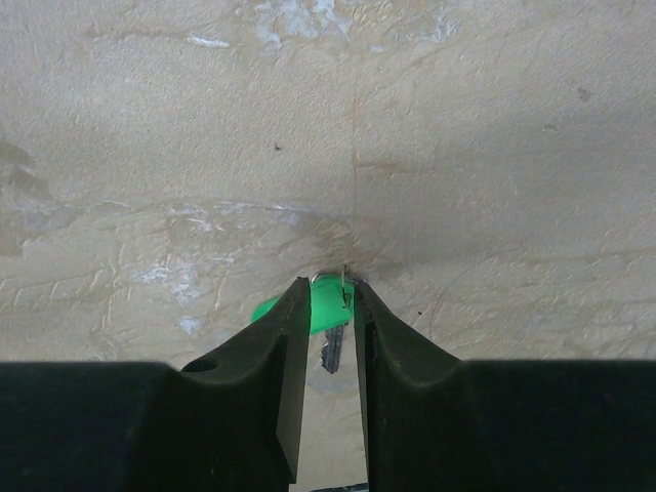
farther item, the point at (x=311, y=457) vs the point at (x=561, y=208):
the point at (x=311, y=457)
estimated 3D distance, the point at (x=302, y=116) to the point at (x=625, y=310):
16 centimeters
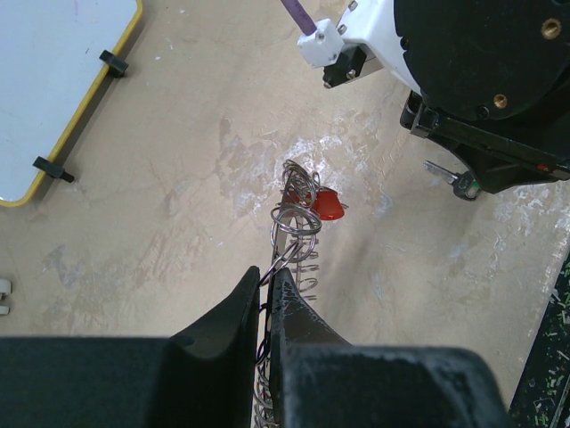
farther item, the point at (x=381, y=233) vs the point at (x=175, y=53):
the point at (x=175, y=53)
estimated 3D distance, the point at (x=140, y=101) to the point at (x=261, y=154):
19 centimeters
